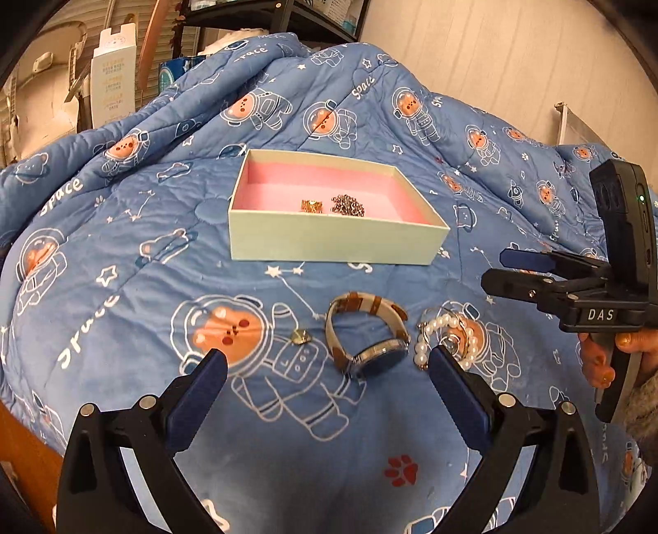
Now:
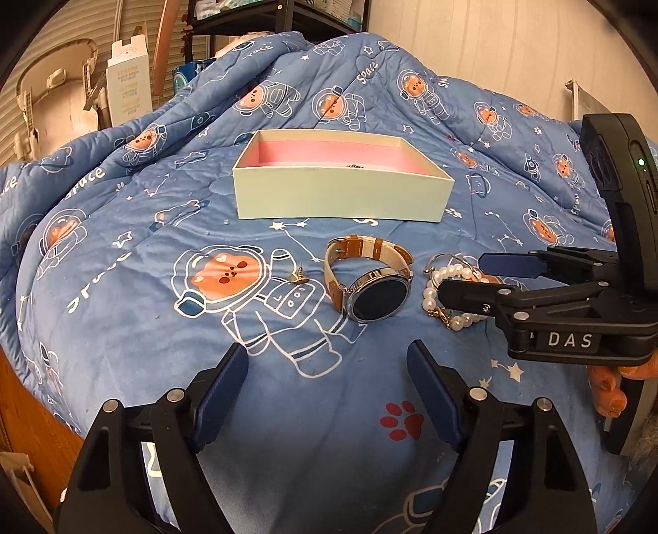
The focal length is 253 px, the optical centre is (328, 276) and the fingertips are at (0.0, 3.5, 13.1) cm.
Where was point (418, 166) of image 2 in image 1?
[410, 203]
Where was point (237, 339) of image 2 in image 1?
[250, 406]
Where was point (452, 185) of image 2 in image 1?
[446, 232]
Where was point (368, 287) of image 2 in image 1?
[373, 360]
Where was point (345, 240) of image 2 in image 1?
[345, 298]
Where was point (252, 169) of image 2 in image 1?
[250, 213]
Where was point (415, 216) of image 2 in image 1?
[407, 261]
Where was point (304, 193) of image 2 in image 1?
[301, 239]
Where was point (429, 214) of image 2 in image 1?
[421, 259]
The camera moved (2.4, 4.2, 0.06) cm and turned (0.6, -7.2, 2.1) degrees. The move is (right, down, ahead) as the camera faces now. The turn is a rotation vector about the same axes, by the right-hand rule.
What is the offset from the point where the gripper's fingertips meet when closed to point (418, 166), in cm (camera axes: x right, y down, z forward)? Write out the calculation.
Same point in image 1: (410, 203)
Lens distortion: too large to triangulate
Depth by eye: about 26.8 cm
Right of the camera: about 10.8 cm
Down from the camera: about -13.2 cm
Offset = (right, down, depth) - fingertips = (10.8, -13.2, 26.8) - (0.0, 3.5, 13.1) = (10.8, -16.7, 13.7) cm
Between the fingers? no
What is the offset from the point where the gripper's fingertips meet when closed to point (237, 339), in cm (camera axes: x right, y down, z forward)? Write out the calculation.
Same point in image 1: (250, 406)
Lens distortion: too large to triangulate
Depth by eye: about 12.6 cm
Right of the camera: about -4.8 cm
Down from the camera: about 3.4 cm
Offset = (right, down, depth) - fingertips = (-4.8, 3.4, 12.6) - (0.0, 3.5, 13.1) = (-4.8, -0.1, -0.5) cm
Between the fingers? maybe
